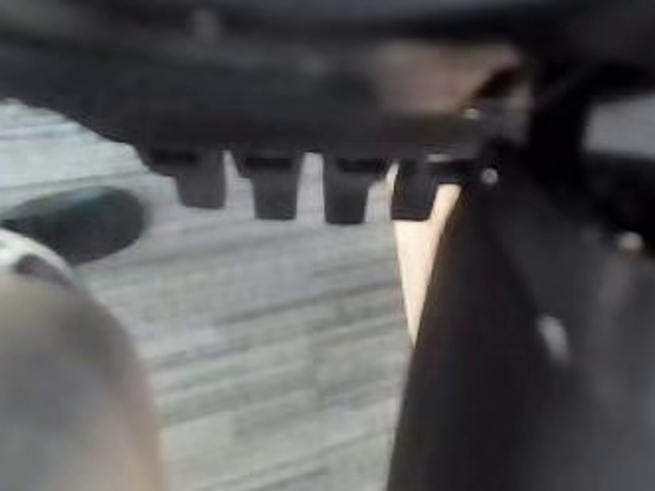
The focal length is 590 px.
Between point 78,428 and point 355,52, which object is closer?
point 355,52

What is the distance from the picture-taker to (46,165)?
543mm

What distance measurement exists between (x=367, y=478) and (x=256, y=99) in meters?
0.695

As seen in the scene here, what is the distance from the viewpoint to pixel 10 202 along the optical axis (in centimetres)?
53.6

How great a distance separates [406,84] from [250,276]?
0.575m

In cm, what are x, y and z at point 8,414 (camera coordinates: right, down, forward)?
(-6.3, 3.3, 11.9)

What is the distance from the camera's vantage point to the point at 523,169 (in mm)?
56

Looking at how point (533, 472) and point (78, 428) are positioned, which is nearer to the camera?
point (533, 472)

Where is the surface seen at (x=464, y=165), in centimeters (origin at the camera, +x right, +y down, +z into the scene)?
(1.8, -1.0, 7.8)

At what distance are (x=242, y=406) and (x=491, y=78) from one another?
24.16 inches

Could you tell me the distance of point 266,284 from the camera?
626 millimetres

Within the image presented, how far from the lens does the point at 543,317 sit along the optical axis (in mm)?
51

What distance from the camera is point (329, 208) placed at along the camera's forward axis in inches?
4.50

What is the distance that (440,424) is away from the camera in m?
0.061

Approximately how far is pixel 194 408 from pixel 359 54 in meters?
0.607

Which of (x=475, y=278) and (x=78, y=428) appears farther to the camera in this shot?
(x=78, y=428)

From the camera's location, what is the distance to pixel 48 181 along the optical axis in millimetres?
544

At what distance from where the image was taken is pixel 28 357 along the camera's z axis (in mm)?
132

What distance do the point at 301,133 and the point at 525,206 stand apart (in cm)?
2.5

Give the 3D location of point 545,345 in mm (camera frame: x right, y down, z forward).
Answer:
(19, 9, 51)

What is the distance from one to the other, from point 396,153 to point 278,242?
0.564 m
